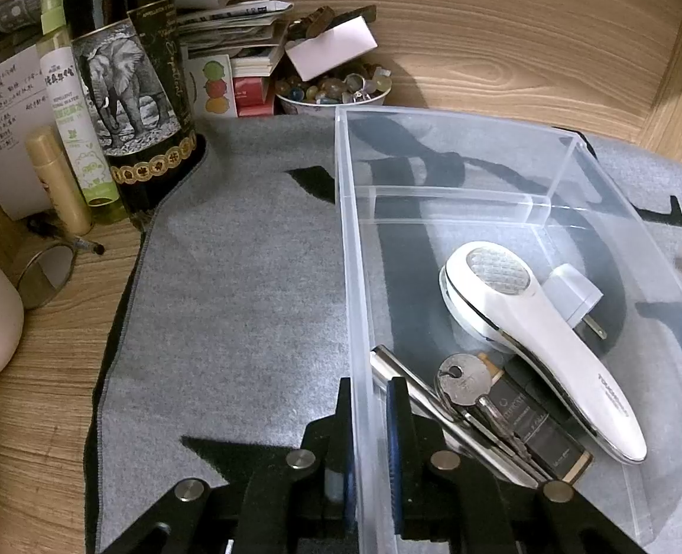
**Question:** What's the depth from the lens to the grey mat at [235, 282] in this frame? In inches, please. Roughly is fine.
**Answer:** The depth is 8in.

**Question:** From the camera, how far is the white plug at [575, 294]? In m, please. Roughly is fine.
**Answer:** About 0.16m.

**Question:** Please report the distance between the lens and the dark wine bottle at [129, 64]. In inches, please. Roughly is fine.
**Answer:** Somewhere near 6in.

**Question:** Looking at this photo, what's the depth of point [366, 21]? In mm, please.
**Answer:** That's 259mm.

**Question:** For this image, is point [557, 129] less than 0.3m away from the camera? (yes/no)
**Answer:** yes

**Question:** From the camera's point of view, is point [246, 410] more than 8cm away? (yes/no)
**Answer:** yes

